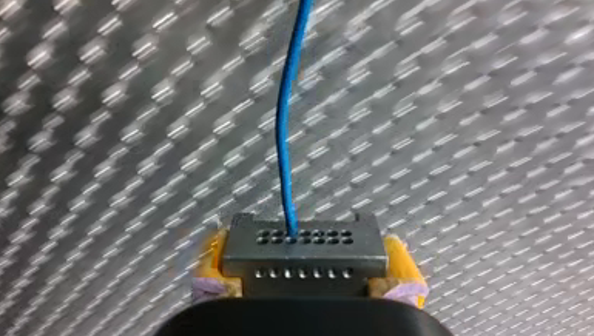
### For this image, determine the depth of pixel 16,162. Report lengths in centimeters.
Approximately 20.4 centimeters

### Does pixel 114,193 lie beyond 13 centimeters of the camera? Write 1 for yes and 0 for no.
1

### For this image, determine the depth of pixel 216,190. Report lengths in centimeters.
Approximately 22.5 centimeters

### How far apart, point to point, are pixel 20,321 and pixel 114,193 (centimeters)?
Approximately 14.1 centimeters

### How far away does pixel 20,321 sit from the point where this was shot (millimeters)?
Approximately 292 millimeters

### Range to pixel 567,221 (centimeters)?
Approximately 26.0 centimeters

